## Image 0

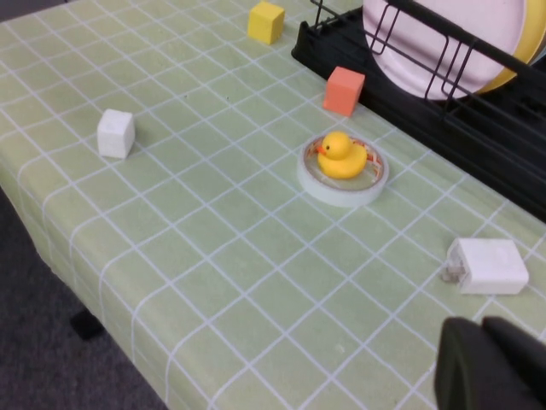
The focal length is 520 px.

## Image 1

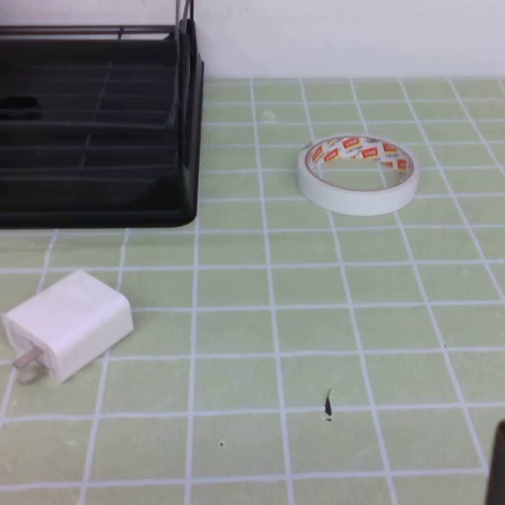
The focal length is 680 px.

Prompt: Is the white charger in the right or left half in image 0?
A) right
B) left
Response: A

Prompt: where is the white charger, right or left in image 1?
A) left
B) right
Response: A

